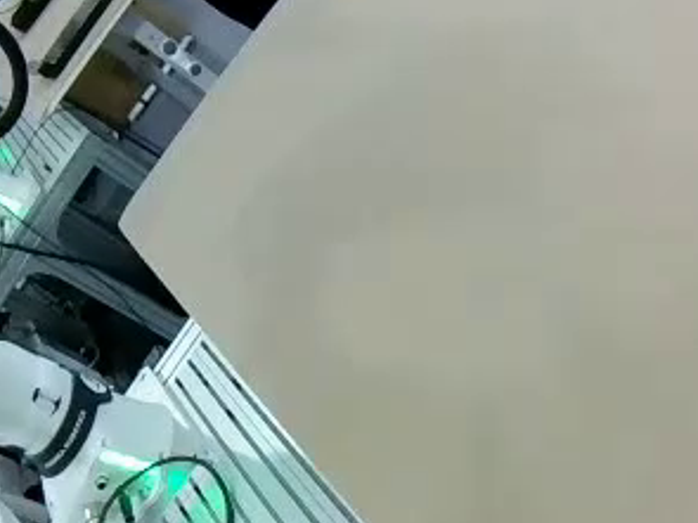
Taking 0.3 m as the threshold, is the point at 578,188 beyond it from the camera? Answer in JSON.

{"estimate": true}

Depth ordering question: the point at 86,311 in front of the point at 436,244 relative to the camera? Answer in JSON.

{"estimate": false}

does the camera sit more than 0.81 m from the point at 666,147
Answer in JSON.

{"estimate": false}

Estimate the real-world distance between the point at 356,72 and the point at 436,244. (in meters) Roughly is fine. Answer in JSON.

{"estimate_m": 0.30}

How far into the scene is the point at 48,460, counting from the camera (meters)? Roughly is fine. Answer in JSON.

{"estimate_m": 0.93}

